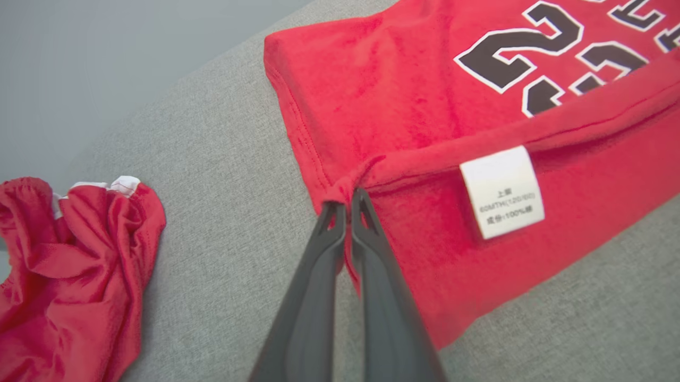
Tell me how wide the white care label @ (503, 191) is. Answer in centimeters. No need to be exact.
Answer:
3
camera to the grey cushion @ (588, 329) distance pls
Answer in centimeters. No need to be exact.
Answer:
11
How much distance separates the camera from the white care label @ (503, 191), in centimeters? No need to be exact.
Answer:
11
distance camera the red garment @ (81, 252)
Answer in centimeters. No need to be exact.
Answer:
16
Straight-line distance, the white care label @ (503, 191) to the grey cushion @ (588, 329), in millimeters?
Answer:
80
